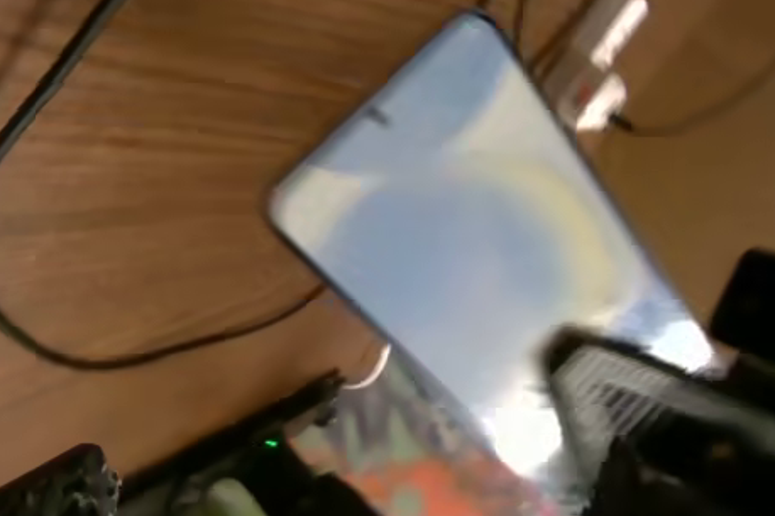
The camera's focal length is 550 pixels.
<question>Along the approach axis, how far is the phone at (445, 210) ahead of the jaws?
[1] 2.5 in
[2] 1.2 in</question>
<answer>[1]</answer>
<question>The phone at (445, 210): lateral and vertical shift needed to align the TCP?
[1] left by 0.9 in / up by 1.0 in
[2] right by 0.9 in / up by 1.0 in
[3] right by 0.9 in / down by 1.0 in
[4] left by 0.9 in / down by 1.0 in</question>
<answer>[2]</answer>
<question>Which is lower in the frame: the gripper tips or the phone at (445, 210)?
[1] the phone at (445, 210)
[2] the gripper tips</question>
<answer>[2]</answer>
